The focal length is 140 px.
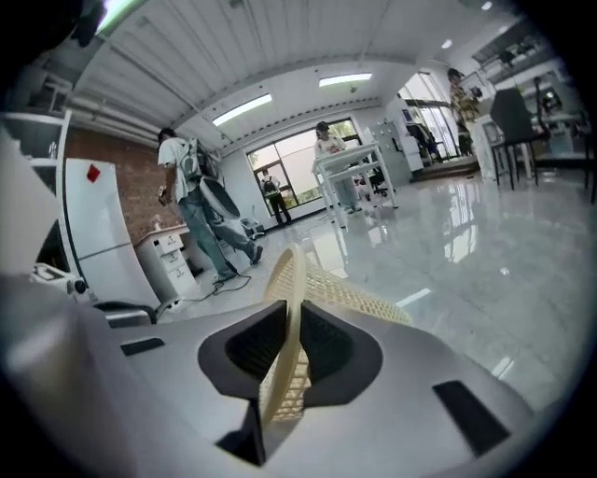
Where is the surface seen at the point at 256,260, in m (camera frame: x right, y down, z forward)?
(-0.406, 0.254, 1.391)

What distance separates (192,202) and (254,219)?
96.83 inches

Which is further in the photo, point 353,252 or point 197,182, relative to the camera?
point 197,182

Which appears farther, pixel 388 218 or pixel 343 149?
pixel 343 149

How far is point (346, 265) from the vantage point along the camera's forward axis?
740mm

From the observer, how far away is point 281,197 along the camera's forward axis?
11.439 ft

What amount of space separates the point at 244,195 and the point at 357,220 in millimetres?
3485

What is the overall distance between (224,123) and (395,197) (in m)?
3.960

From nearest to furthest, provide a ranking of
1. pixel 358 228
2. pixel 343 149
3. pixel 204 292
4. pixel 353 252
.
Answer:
1. pixel 353 252
2. pixel 204 292
3. pixel 358 228
4. pixel 343 149

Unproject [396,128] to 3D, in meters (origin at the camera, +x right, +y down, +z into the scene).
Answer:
(2.996, -3.168, 3.058)

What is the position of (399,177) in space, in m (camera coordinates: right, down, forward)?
(2.931, -1.615, 3.305)

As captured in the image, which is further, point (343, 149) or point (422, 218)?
point (343, 149)

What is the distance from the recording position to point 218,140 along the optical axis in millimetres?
3141

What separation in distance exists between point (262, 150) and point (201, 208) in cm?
373.1

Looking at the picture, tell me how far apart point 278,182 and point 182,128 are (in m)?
2.571

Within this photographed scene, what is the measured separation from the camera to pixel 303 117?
132.37 inches

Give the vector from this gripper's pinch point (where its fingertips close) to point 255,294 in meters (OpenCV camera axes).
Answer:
(-0.235, 0.300, 0.676)

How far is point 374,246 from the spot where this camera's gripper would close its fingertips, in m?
0.864

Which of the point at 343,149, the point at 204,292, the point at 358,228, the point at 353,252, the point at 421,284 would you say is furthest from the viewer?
the point at 343,149

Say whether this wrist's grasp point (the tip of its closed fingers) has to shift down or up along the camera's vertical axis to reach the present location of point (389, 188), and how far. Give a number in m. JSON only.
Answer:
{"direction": "up", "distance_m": 0.599}

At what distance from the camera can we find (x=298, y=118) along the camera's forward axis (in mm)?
3372

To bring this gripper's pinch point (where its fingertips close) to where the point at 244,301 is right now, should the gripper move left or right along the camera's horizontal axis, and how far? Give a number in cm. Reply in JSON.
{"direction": "left", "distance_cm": 28.8}

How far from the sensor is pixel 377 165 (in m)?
1.440

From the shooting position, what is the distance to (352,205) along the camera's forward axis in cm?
219.4

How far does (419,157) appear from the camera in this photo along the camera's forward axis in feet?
10.134

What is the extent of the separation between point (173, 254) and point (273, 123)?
408.4cm

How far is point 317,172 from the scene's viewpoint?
175.6 cm
